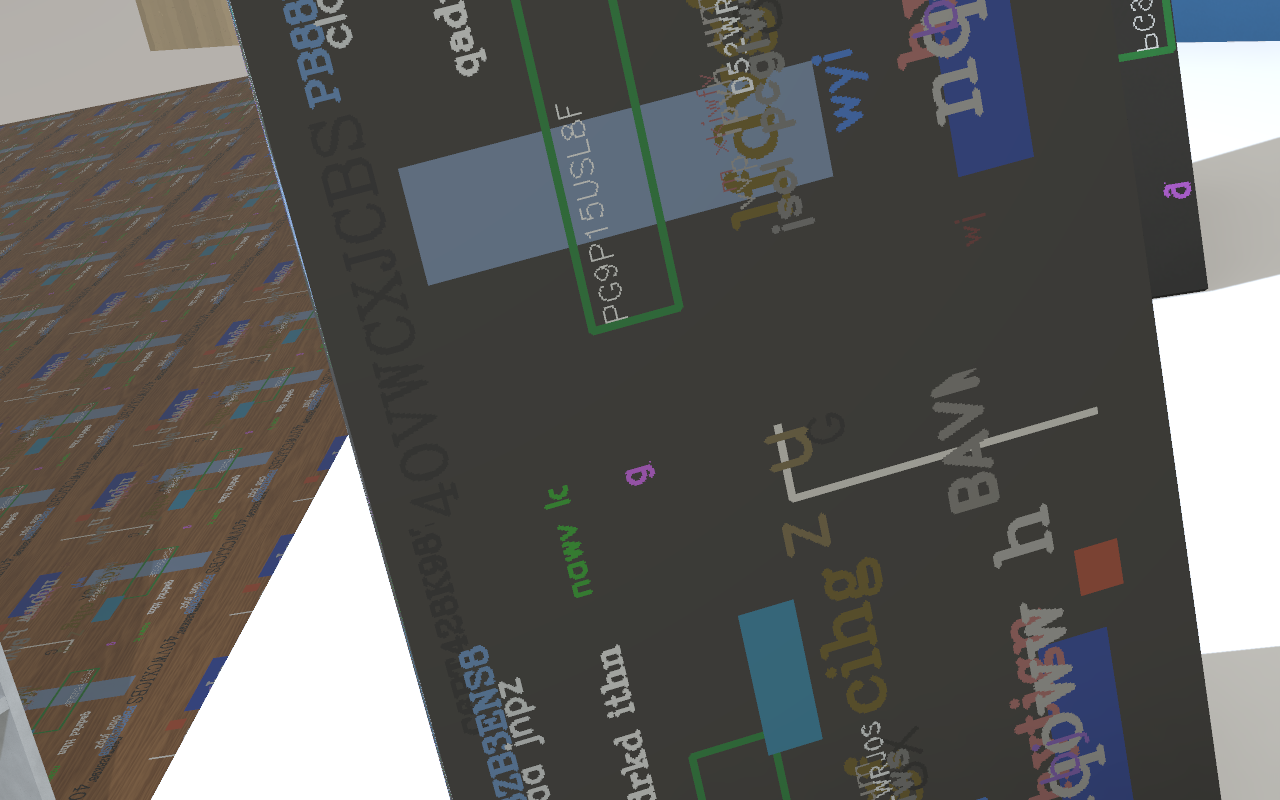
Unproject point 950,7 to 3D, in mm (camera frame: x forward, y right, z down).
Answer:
(249, 35, -45)

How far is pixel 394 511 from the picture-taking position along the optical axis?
0.829 feet

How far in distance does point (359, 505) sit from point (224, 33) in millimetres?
5350

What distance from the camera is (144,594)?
2337mm

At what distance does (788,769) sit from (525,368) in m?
0.063

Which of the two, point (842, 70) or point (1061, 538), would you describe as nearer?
point (842, 70)

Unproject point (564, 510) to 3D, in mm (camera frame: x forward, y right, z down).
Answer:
(257, -9, 13)

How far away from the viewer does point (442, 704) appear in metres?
0.261

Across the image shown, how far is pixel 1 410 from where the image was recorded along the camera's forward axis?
307.6 centimetres

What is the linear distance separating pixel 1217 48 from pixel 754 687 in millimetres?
481

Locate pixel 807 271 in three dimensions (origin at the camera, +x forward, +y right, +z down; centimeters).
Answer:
(25.5, 1.9, -1.5)

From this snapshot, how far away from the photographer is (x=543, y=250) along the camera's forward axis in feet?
0.811

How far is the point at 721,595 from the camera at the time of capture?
0.265m

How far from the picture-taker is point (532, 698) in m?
0.264

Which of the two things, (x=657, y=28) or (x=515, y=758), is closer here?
(x=657, y=28)

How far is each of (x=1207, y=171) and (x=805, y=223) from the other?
35.3 cm

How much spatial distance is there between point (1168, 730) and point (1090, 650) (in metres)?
0.017

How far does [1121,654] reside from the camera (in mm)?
280

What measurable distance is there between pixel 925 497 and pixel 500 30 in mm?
77

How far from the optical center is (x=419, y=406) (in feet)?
0.819
